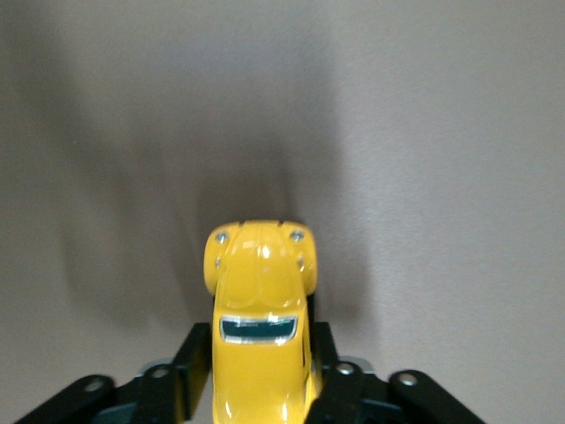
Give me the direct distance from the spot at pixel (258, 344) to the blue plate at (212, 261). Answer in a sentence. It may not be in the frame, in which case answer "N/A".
N/A
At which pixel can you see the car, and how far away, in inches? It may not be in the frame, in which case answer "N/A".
(259, 265), 4.8 inches
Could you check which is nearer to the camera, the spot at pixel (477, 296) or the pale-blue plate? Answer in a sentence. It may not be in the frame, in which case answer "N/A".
N/A
